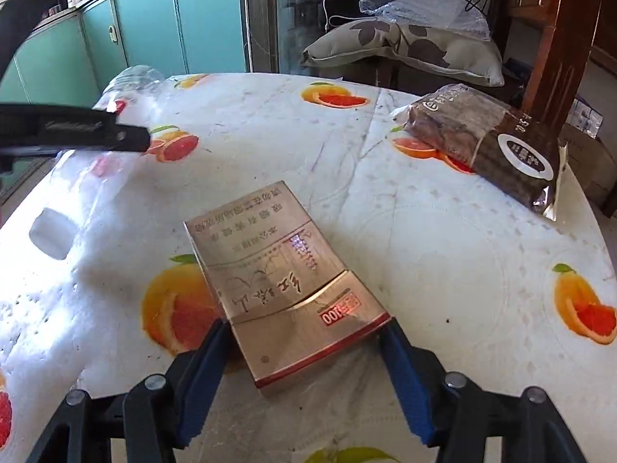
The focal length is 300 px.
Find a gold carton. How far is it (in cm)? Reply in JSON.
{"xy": [293, 305], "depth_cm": 11.0}
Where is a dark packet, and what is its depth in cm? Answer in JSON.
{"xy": [513, 152], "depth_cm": 16.9}
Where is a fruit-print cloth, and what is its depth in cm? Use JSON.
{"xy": [457, 260], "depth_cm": 14.8}
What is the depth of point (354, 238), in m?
0.158
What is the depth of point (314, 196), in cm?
17.9
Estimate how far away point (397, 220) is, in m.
0.166
